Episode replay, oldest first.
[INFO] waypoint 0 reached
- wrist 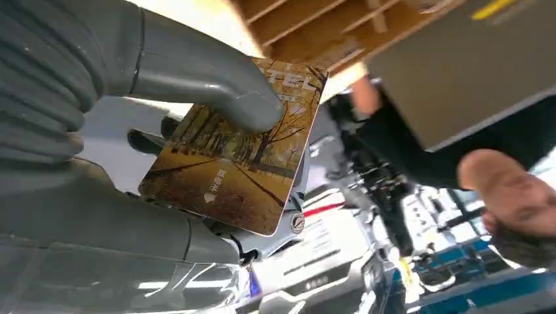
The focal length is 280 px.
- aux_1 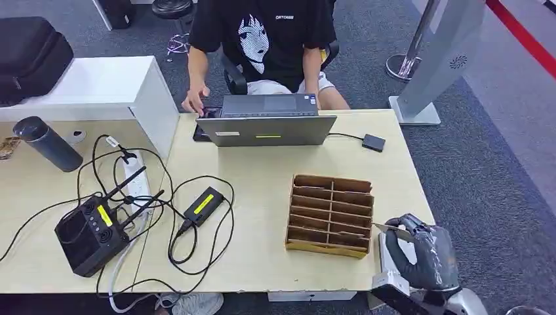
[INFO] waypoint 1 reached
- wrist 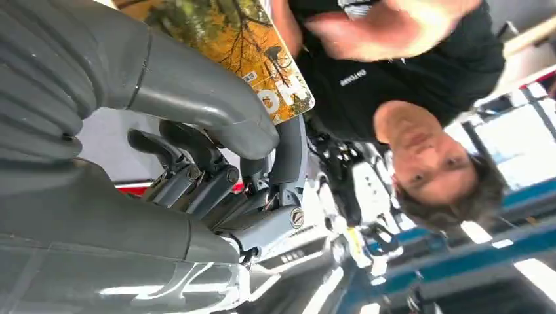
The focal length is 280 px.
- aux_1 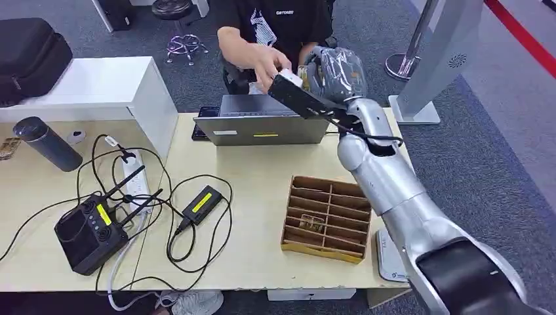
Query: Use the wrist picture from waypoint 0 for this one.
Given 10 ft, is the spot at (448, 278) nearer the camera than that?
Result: Yes.
